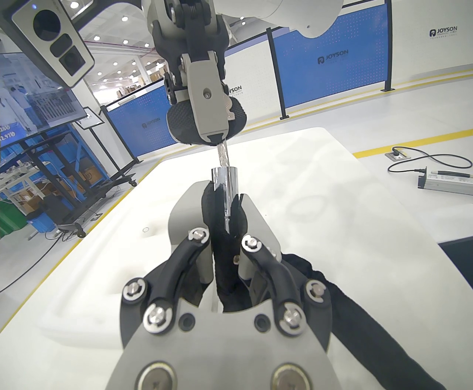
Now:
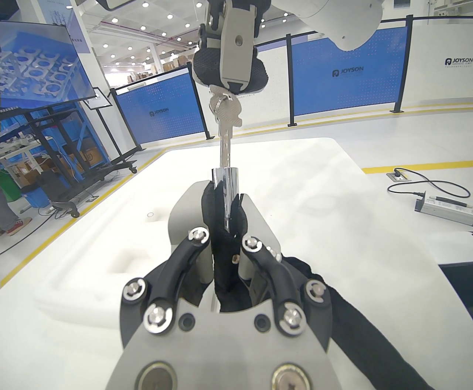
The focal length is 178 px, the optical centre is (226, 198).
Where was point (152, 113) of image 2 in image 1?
[144, 125]
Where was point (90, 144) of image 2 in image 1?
[88, 164]
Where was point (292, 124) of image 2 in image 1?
[284, 116]
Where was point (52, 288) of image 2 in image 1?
[57, 314]
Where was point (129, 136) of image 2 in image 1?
[125, 150]
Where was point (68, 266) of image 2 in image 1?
[72, 290]
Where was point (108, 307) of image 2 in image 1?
[109, 329]
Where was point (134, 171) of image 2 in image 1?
[134, 184]
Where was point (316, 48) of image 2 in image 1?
[297, 37]
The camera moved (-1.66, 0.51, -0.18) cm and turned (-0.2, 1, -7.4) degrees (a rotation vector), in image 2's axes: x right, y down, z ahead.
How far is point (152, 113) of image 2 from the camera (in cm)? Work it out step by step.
Match in image 1: (144, 125)
Lens distortion: small
Corrected for the turn = (144, 125) rotated by (0.2, -1, 7.4) degrees = (150, 113)
Shift in x = 150 - 152 = -2 px, too small to triangulate
Depth ~ 319.1 cm
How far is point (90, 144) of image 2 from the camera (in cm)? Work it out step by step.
Match in image 1: (88, 164)
Lens distortion: small
Corrected for the turn = (88, 164) rotated by (0.2, -1, 7.4) degrees = (89, 145)
Shift in x = 89 - 90 = -1 px, too small to triangulate
Depth ~ 266.2 cm
